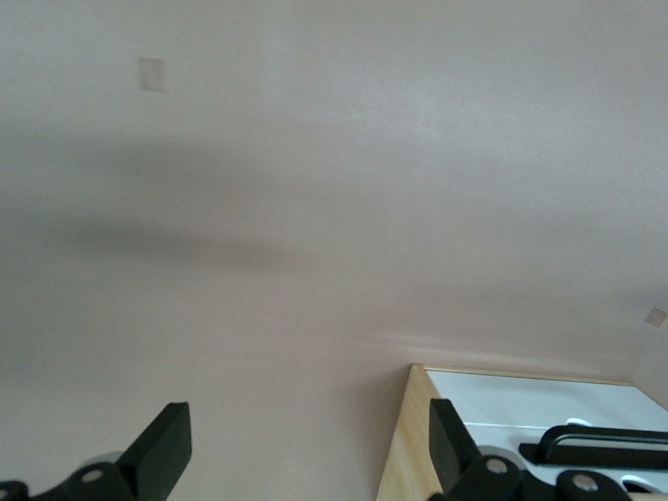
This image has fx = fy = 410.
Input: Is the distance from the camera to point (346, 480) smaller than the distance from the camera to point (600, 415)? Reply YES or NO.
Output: NO
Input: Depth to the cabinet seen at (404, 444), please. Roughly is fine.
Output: 52 cm from the camera.
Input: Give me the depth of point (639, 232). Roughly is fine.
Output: Estimated at 51 cm.
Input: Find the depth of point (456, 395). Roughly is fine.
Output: I'd estimate 48 cm.
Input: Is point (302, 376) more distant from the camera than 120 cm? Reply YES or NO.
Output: NO
